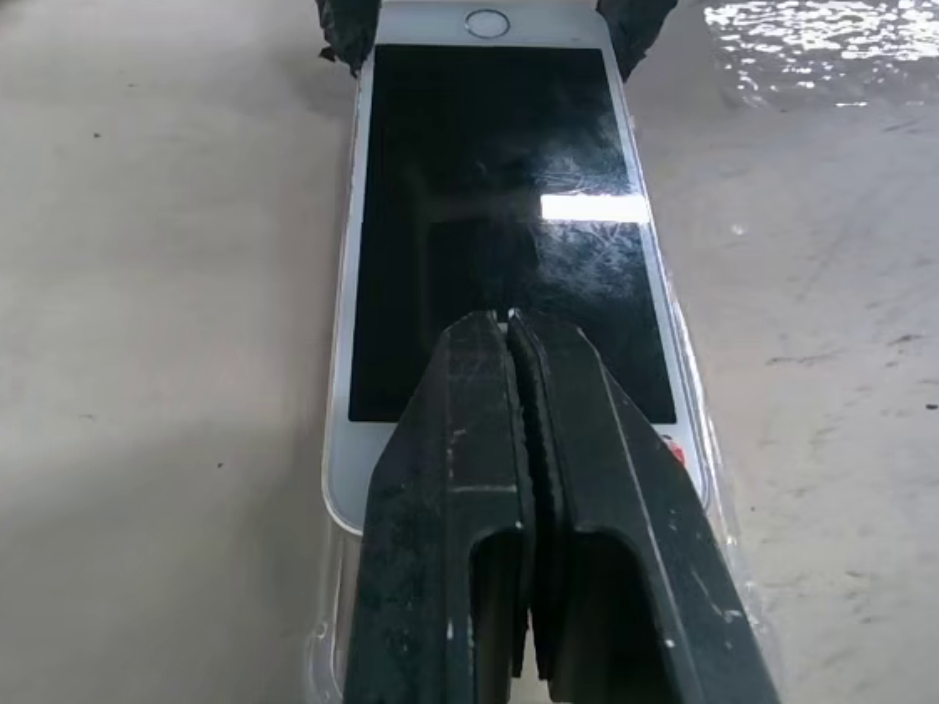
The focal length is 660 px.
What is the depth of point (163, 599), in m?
0.096
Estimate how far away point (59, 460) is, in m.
0.108
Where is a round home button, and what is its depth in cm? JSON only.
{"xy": [482, 22], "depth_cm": 14.8}
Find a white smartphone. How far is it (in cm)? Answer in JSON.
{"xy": [497, 198], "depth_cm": 12.4}
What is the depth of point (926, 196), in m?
0.139
